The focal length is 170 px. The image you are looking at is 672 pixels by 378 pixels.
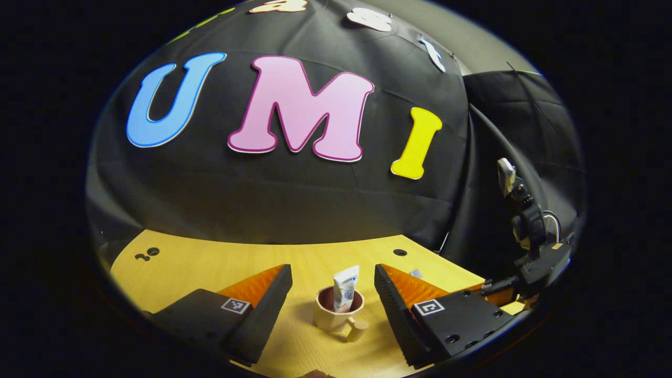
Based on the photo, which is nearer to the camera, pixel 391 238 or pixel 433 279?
pixel 433 279

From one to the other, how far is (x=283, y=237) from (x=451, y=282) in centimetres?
56.9

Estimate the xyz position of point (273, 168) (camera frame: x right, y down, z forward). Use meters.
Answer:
(-0.164, -0.075, 0.414)

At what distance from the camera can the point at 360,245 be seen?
1.933ft

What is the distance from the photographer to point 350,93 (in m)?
0.40

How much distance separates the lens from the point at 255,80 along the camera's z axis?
0.30 meters

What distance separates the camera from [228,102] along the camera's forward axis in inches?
11.83

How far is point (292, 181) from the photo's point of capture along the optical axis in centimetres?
44.5

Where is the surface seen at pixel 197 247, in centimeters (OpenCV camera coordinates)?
(-43.0, 19.0, 36.3)

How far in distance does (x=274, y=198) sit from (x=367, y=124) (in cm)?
36.0

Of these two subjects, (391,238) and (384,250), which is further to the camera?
(391,238)

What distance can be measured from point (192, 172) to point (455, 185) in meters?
1.08

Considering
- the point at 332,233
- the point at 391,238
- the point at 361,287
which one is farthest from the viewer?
the point at 391,238

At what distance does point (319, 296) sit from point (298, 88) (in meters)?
0.52

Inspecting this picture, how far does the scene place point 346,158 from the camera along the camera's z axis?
47.1 cm

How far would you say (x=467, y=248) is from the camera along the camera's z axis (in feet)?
1.98

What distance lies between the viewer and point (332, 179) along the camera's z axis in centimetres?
48.2

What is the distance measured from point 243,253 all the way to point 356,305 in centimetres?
37.0

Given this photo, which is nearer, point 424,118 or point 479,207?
point 424,118

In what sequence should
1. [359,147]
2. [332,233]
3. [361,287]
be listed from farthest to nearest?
[332,233], [359,147], [361,287]

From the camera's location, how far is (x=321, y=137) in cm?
42.6

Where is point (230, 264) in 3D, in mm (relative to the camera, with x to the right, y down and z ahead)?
(-285, 217, 347)
